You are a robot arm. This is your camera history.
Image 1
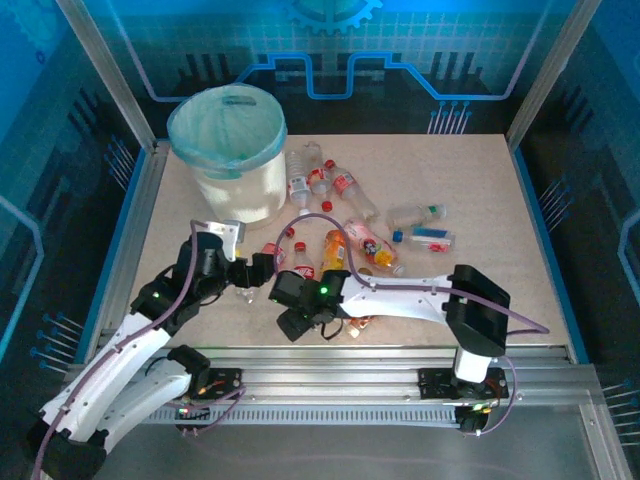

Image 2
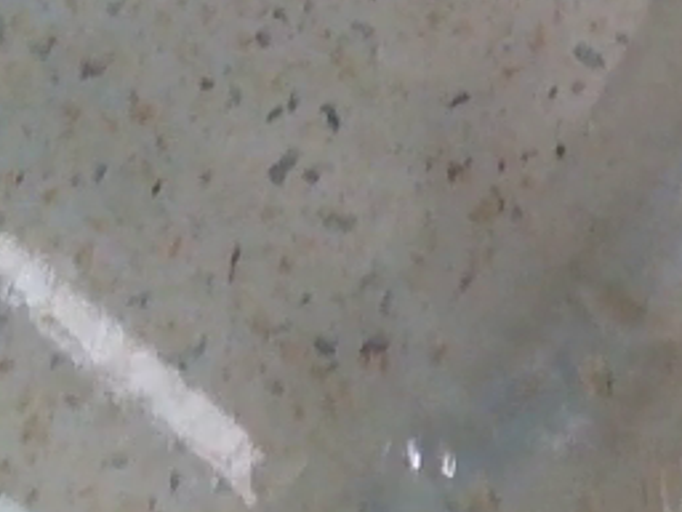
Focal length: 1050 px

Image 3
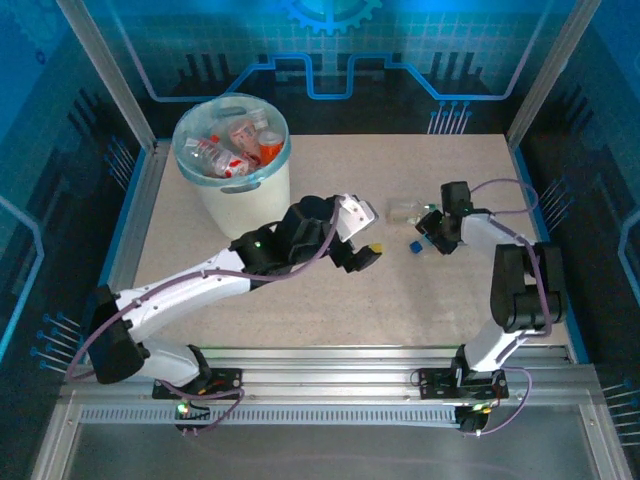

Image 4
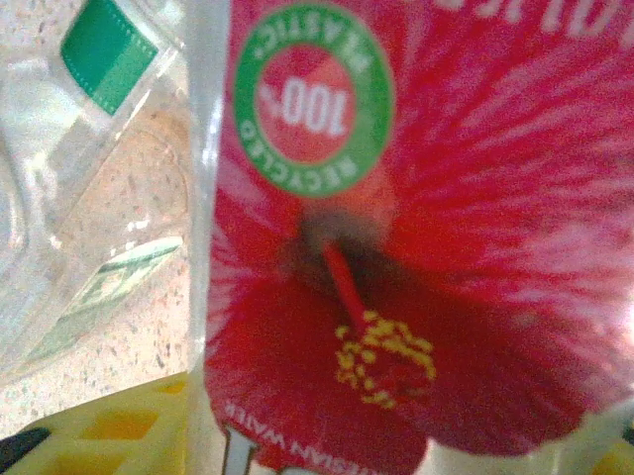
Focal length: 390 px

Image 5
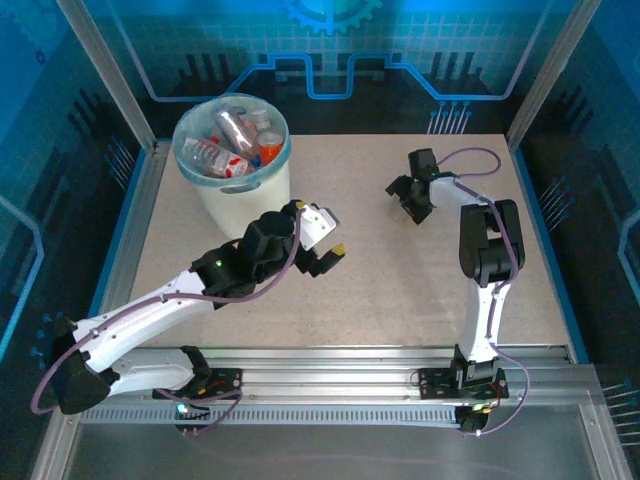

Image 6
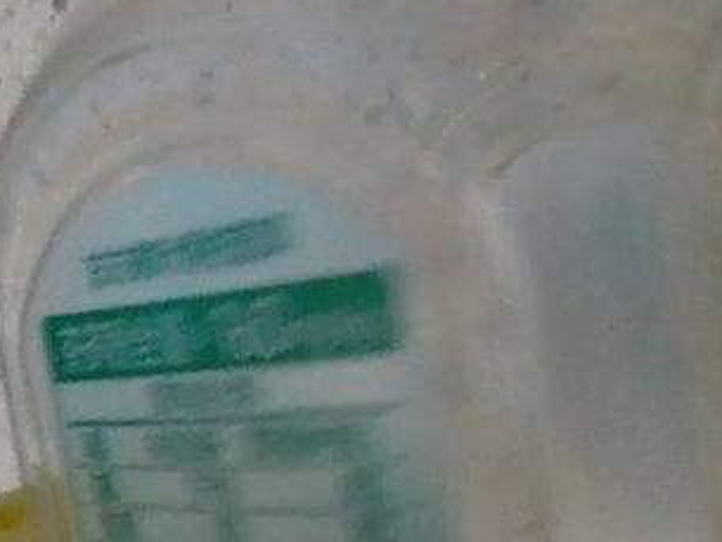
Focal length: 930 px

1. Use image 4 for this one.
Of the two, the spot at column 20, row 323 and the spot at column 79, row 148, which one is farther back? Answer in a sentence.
Between the spot at column 79, row 148 and the spot at column 20, row 323, the one that lies farther from the camera is the spot at column 20, row 323.
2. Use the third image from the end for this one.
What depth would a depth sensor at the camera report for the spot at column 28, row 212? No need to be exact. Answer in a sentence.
From the lens, the spot at column 28, row 212 is about 17 cm away.
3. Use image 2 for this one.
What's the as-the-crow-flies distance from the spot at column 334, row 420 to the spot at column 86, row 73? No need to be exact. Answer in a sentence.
A straight line from the spot at column 334, row 420 to the spot at column 86, row 73 would be 6 cm long.
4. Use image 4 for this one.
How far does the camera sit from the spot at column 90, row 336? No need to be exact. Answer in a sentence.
The spot at column 90, row 336 lies at roughly 17 cm from the camera.
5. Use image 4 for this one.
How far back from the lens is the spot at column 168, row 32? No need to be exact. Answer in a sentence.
The spot at column 168, row 32 has a depth from the camera of 12 cm.
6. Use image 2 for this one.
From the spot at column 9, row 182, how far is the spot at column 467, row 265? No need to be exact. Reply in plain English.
Straight-line distance, the spot at column 9, row 182 to the spot at column 467, row 265: 7 cm.
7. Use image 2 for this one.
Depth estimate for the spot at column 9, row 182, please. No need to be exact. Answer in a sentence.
The distance from the camera to the spot at column 9, row 182 is 16 cm.
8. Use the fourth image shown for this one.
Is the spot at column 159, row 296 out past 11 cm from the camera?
Yes
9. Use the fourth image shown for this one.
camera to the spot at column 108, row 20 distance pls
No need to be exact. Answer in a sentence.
By my estimate, the spot at column 108, row 20 is 7 cm from the camera.
